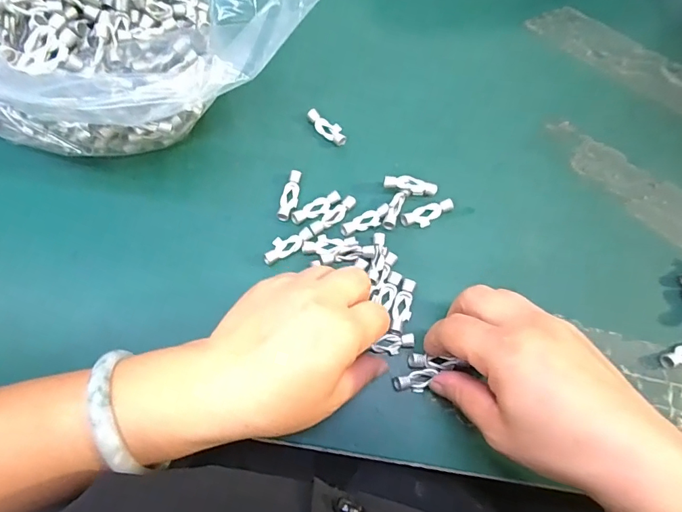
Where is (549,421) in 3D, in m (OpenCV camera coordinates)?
(0.094, 0.075, 0.208)

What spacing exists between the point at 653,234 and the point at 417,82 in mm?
204

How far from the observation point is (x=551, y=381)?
0.21 metres

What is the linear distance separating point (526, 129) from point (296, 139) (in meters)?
0.17

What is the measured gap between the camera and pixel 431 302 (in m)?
0.30

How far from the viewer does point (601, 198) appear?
1.097ft

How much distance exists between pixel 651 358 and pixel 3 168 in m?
0.48

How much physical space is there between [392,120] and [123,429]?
0.28 m

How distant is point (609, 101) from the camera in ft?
1.18

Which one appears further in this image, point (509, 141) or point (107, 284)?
point (509, 141)

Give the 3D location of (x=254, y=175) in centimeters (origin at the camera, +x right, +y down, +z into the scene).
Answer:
(-6.5, -5.9, 32.6)

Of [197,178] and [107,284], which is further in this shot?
[197,178]

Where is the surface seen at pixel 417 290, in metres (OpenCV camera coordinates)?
(0.051, 0.024, 0.304)

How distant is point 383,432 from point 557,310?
5.70 inches

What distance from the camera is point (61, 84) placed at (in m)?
0.23

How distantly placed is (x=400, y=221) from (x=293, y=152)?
0.315 feet

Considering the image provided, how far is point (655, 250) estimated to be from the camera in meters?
0.32

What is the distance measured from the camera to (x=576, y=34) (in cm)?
37.7

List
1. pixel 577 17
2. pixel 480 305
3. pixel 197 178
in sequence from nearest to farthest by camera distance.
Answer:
1. pixel 480 305
2. pixel 197 178
3. pixel 577 17

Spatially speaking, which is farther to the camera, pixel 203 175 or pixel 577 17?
pixel 577 17

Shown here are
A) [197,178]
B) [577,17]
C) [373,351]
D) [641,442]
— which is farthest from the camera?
[577,17]

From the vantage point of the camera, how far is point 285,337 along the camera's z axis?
0.22 metres

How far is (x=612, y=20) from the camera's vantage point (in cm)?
40.6
